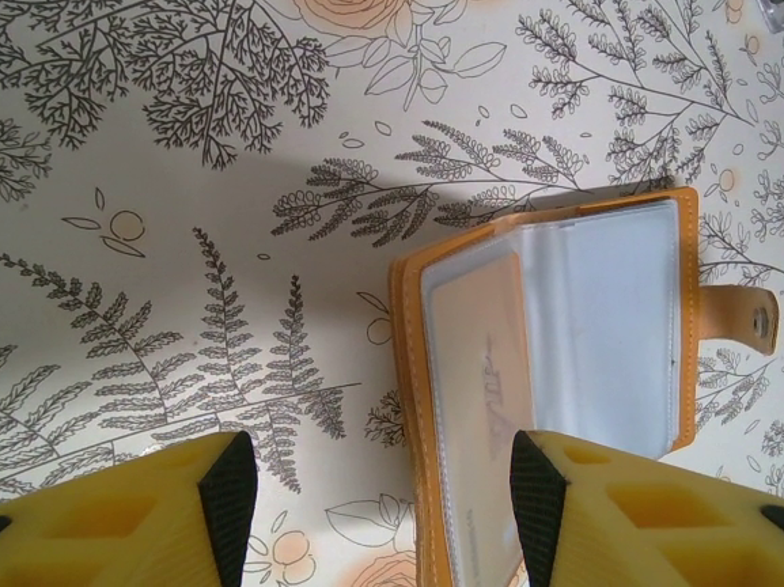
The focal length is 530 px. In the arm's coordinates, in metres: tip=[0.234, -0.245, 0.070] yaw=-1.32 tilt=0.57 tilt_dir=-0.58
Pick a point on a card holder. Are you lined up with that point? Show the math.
Card holder: pixel (613, 329)
Spot straight below the gripper: (292, 373)
Gap right in the image: about 0.108 m
Gap up in the image: about 0.002 m
Image right, in the arm's axes = (cos(yaw), sin(yaw)) = (cos(-1.32), sin(-1.32)) = (0.248, -0.969)
Image up, in the arm's axes = (-sin(yaw), cos(yaw)) = (0.969, 0.248)
Move = gap right * image right + gap up * image up = 0.108 * (0.248, -0.969) + 0.002 * (0.969, 0.248) = (0.029, -0.104) m
Goal = tip + move = (0.234, -0.245) + (0.029, -0.104) = (0.263, -0.349) m
Length of the move = sqrt(0.029^2 + (-0.104)^2) = 0.108 m
Lined up (within 0.02 m)? 0.108 >= 0.02, so no
